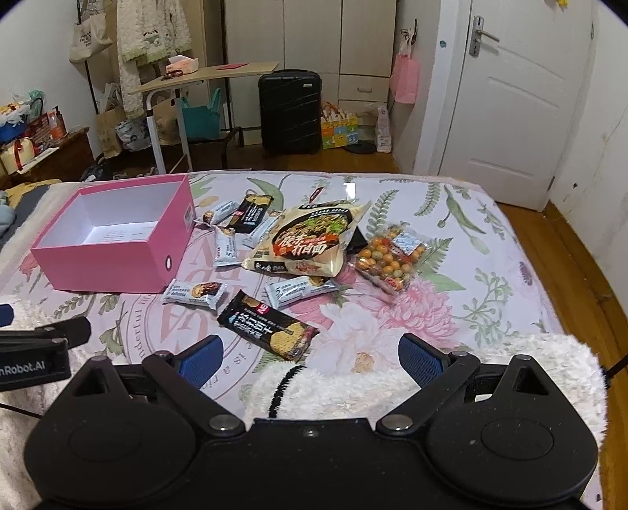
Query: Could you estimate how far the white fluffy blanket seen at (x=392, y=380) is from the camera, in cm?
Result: That's 26.8 cm.
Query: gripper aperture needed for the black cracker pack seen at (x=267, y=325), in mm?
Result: Around 55 mm across.
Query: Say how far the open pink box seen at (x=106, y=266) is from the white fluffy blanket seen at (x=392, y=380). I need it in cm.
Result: It comes to 43.5 cm.
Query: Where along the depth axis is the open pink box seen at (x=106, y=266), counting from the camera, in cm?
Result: Roughly 38.3 cm.
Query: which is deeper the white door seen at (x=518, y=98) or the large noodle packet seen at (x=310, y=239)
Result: The white door sits farther back.
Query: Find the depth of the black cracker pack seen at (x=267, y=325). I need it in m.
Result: 0.378 m, roughly.
